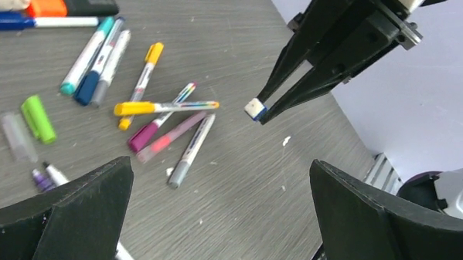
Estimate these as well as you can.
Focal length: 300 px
TCP approach offset of the green cap at (x=33, y=109) (cm): 9.1
the blue-capped pen at (x=83, y=95) forward offset from the jaw tips along the approach axis (cm): 12.7
